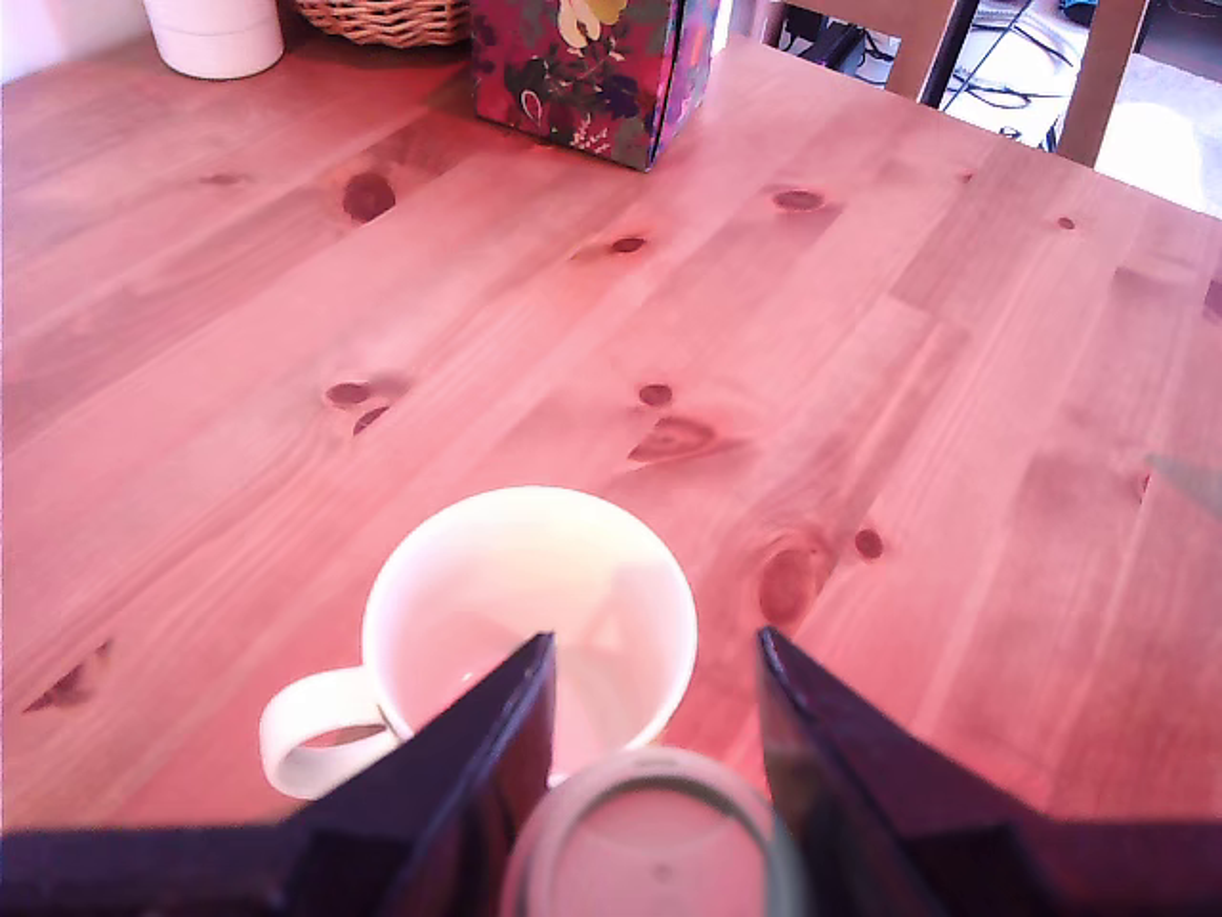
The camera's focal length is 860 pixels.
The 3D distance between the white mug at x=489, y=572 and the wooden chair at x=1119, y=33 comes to 60.3 cm.
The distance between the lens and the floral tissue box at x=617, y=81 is 45.3 cm.
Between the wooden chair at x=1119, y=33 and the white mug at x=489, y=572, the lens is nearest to the white mug.
